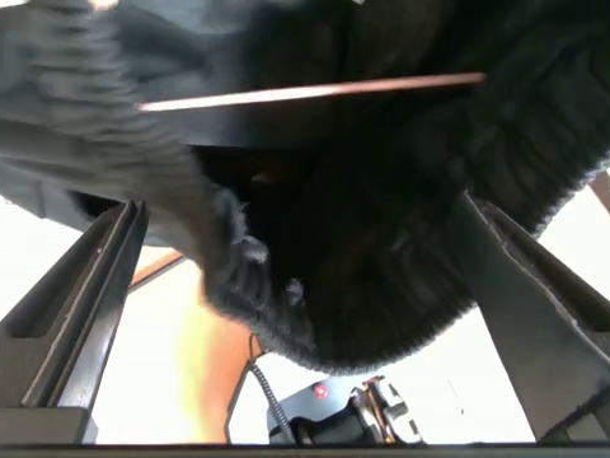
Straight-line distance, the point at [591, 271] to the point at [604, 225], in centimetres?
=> about 16.1 centimeters
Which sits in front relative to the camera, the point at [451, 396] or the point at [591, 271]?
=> the point at [451, 396]
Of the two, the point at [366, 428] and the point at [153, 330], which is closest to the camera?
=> the point at [366, 428]
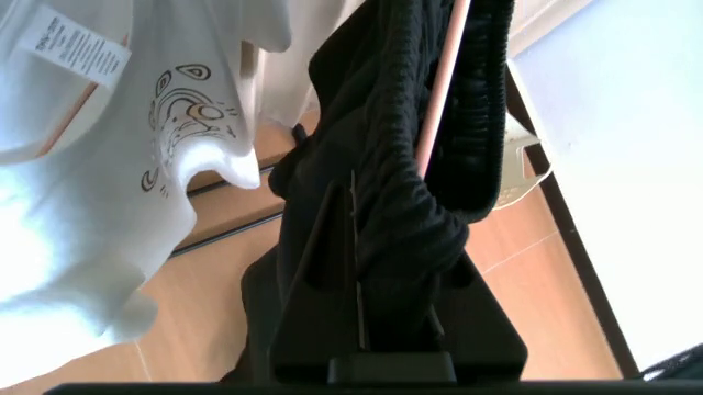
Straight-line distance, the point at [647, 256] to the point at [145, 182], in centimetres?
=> about 160.2 centimeters
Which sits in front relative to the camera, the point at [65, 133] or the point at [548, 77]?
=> the point at [65, 133]
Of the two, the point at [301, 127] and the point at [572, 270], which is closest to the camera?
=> the point at [301, 127]
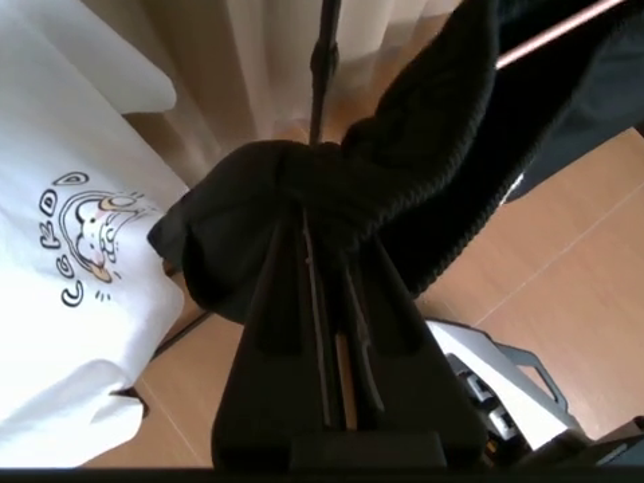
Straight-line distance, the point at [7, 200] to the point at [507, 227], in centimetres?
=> about 133.9 centimeters
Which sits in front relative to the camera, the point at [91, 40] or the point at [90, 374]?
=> the point at [91, 40]
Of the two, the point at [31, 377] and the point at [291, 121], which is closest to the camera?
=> the point at [31, 377]
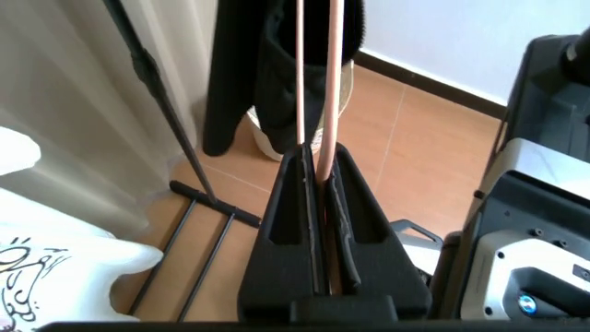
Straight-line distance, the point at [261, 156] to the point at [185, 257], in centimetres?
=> about 50.7 centimeters
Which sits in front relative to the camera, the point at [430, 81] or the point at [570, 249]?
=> the point at [570, 249]
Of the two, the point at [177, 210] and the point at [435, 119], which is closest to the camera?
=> the point at [177, 210]
